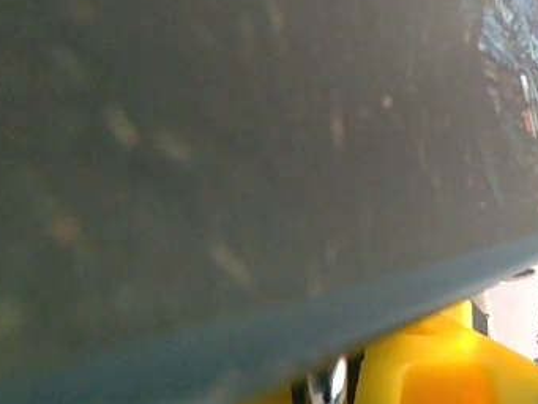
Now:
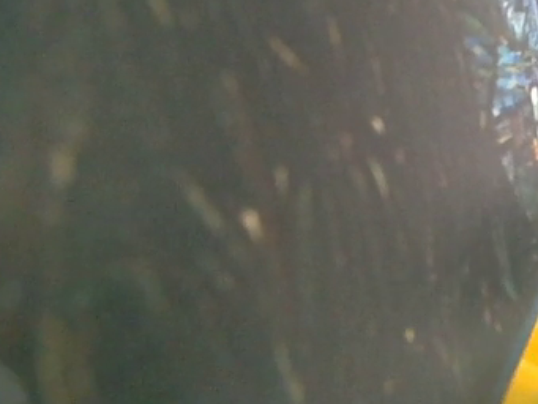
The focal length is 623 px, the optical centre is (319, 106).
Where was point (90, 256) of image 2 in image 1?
out of view
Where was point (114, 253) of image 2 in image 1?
out of view
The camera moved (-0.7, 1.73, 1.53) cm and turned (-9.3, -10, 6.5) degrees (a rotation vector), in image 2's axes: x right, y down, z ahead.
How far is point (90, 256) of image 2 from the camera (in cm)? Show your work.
Match in image 1: out of view, so can't triangulate
Estimated depth ≈ 3.8 cm
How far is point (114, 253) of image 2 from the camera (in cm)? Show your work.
Match in image 1: out of view, so can't triangulate
Estimated depth ≈ 3.9 cm
